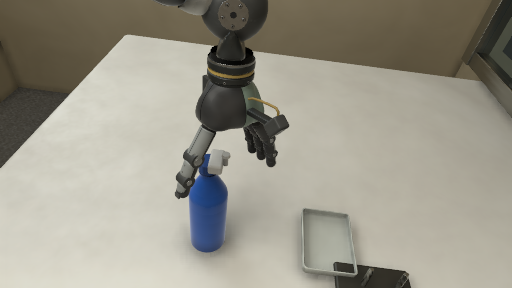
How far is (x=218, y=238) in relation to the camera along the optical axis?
0.62 metres

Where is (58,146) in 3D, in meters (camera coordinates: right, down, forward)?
(-0.469, 0.006, 0.816)

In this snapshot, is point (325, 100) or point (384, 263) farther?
point (325, 100)

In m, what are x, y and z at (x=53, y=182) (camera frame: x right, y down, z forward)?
(-0.432, 0.082, 0.733)

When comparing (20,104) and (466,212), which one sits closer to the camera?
(466,212)

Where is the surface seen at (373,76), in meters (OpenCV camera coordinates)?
(0.426, -0.245, 1.245)

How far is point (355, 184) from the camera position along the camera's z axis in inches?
32.24

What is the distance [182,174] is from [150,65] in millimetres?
790

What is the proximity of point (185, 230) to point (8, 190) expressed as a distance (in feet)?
1.24

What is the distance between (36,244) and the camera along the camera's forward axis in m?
0.62

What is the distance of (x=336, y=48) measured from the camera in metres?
1.88

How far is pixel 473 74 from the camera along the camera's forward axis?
1.74 meters

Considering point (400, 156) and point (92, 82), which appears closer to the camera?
point (400, 156)

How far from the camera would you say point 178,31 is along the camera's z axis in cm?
189.4

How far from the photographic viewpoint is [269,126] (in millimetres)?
407

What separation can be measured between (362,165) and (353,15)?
115.8 centimetres

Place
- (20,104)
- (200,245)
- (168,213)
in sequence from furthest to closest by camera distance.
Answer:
(20,104), (168,213), (200,245)

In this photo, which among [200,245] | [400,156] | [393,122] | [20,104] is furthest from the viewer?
[20,104]

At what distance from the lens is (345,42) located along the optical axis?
72.93 inches

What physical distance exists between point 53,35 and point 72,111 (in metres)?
1.36

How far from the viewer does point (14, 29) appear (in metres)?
1.97

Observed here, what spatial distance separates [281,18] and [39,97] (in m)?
1.59

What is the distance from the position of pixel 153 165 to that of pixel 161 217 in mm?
153
